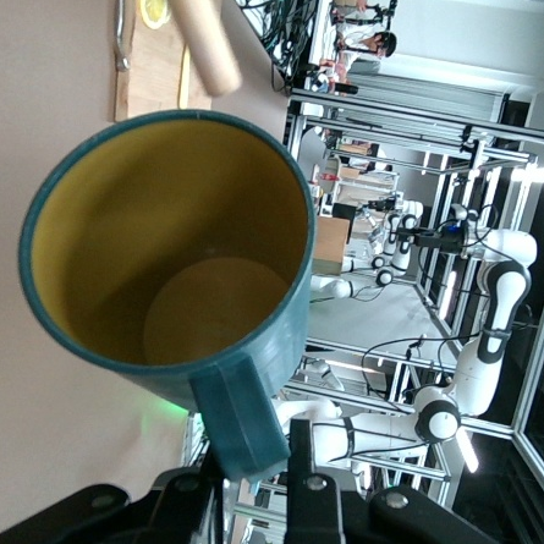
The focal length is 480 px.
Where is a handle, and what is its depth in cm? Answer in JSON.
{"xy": [219, 81], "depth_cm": 20.8}
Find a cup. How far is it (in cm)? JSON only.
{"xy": [168, 236], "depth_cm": 16.1}
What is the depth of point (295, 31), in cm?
157.9
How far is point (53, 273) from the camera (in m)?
0.120
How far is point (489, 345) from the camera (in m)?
1.233
